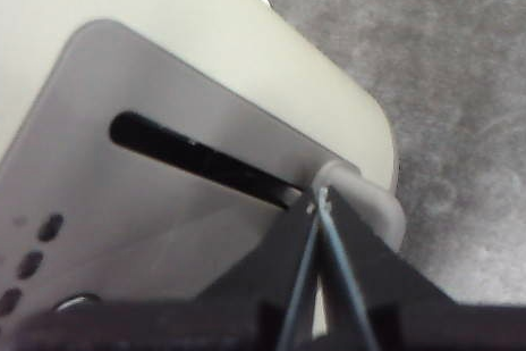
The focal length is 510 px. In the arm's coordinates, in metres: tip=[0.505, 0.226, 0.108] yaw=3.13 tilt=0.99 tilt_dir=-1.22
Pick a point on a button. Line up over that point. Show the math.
Button: pixel (370, 202)
Going straight down, the gripper lands at: (433, 291)
Offset right in the image ≈ 0.004 m
Offset up in the image ≈ 0.012 m
Image right, in the arm's axes = (cos(yaw), sin(yaw)) = (cos(3.13), sin(3.13)) = (-1.000, 0.012)
Image up, in the arm's axes = (-sin(yaw), cos(yaw)) = (-0.012, -1.000)
Move = offset right * image right + offset up * image up = 0.004 * (-1.000, 0.012) + 0.012 * (-0.012, -1.000) = (-0.004, -0.012) m
New position = tip + move = (0.505, 0.226) + (-0.004, -0.012) = (0.501, 0.214) m
Distance to move = sqrt((-0.004)^2 + (-0.012)^2) = 0.013 m
Lined up already (within 0.02 m)? 0.013 < 0.02, so yes
